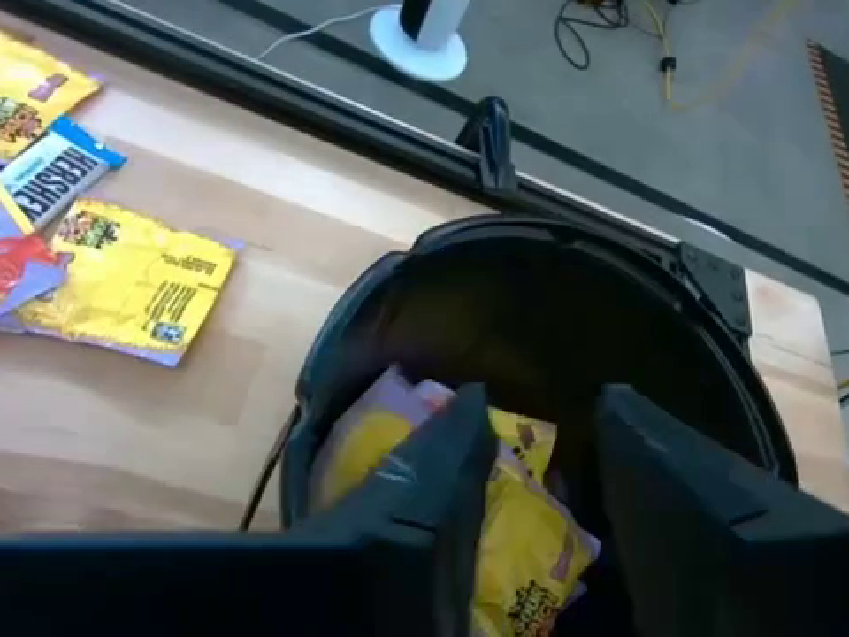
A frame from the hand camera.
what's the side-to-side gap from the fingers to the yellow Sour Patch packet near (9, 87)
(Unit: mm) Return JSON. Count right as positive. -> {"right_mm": -249}
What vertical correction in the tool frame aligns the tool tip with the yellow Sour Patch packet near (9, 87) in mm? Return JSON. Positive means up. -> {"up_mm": 61}
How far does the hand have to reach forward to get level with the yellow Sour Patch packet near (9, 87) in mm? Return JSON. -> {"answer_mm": 201}
